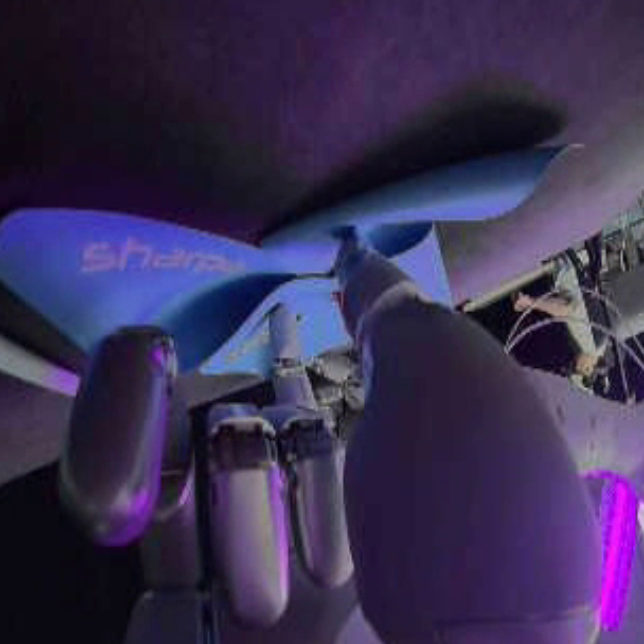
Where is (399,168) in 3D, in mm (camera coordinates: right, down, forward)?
(26, -44, 95)

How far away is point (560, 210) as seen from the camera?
215 millimetres

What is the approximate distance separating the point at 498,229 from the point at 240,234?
20.9 centimetres

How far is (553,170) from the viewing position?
0.13 metres

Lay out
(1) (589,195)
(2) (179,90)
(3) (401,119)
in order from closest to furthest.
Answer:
(2) (179,90)
(3) (401,119)
(1) (589,195)

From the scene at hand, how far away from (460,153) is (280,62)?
7.7 cm

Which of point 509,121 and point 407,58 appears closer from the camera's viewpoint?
point 407,58

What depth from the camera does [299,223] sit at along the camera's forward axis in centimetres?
10.0

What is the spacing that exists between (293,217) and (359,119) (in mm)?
38

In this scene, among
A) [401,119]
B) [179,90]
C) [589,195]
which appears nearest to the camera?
[179,90]

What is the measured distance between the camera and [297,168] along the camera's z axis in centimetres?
7.9

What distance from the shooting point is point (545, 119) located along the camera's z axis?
8.5 centimetres

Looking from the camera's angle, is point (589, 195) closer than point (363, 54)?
No

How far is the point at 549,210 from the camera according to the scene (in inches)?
7.97

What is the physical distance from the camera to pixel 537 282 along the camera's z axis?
4.492 feet

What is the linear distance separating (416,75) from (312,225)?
0.05 meters

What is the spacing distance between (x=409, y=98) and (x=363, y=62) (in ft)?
0.06

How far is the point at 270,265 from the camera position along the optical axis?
11.6 cm

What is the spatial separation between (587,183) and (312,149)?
23.8 centimetres

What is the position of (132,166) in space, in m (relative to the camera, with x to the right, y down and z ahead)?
(-0.042, -0.028, 0.054)

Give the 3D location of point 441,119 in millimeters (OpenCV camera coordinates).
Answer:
(35, -52, 78)

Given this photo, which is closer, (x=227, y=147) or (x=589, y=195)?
(x=227, y=147)

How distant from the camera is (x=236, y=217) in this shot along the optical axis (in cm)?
8.6
